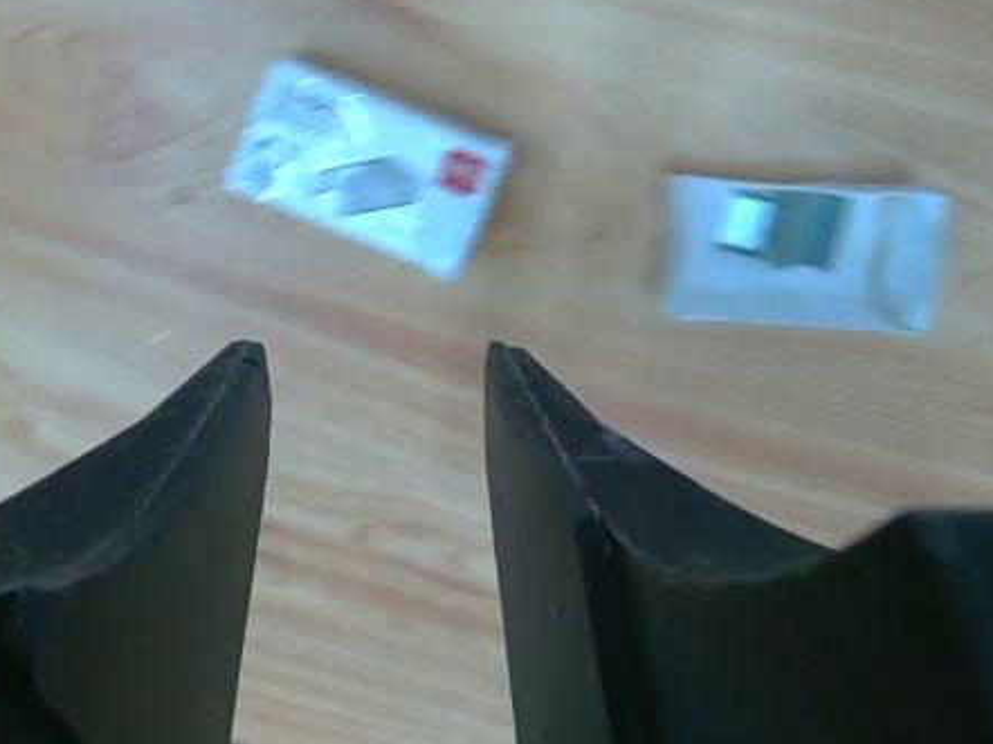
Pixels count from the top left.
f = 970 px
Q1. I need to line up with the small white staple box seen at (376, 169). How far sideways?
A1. Right by 0.6 centimetres

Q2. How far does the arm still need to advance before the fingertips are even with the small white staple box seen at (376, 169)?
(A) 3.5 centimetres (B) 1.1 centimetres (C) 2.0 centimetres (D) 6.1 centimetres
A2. D

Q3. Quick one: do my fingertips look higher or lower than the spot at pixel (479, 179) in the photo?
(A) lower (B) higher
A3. A

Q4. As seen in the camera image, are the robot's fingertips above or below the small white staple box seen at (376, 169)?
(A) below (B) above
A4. A

